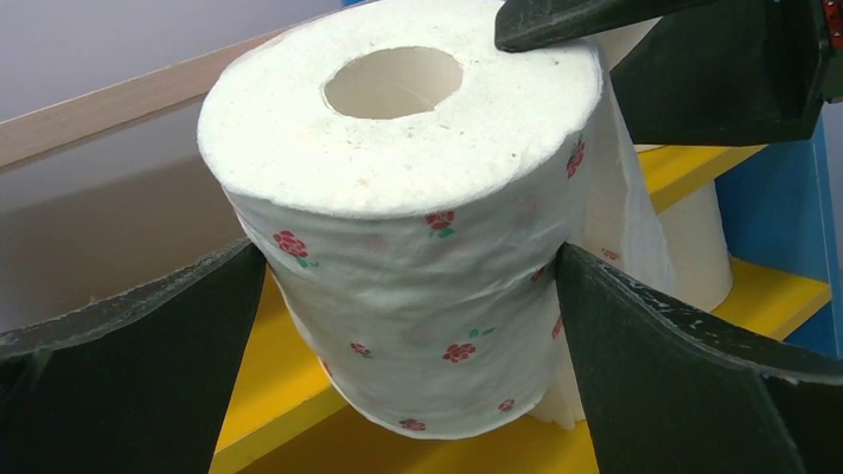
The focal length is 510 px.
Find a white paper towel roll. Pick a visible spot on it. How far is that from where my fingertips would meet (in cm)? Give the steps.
Where the fingertips would meet: at (406, 253), depth ≈ 14.9 cm
White paper towel roll: at (406, 147), depth ≈ 10.8 cm
Ahead = object depth - fingertip depth = 10.8 - 14.9 = -4.1 cm
Right of the fingertips ≈ 0.1 cm
Down from the fingertips ≈ -2.7 cm
Straight-line distance = √(ahead² + right² + down²) = √((-4.1)² + 0.1² + (-2.7)²) = 4.9 cm
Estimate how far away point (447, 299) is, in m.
0.12
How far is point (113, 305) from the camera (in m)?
0.09
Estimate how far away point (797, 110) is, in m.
0.17
